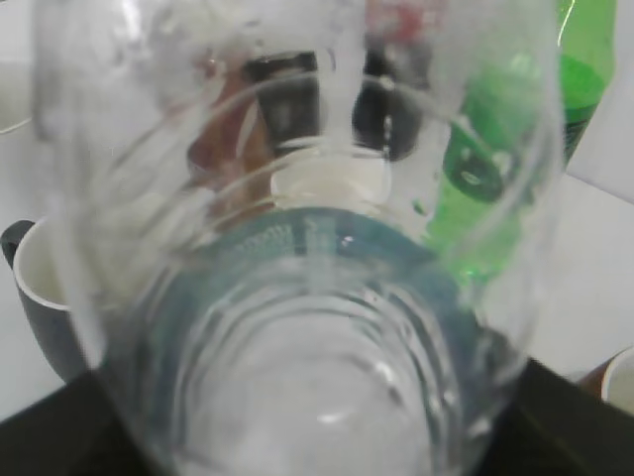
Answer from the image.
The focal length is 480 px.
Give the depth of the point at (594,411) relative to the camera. 6.9 cm.
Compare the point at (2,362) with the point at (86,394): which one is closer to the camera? The point at (86,394).
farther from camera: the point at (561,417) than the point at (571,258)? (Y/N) N.
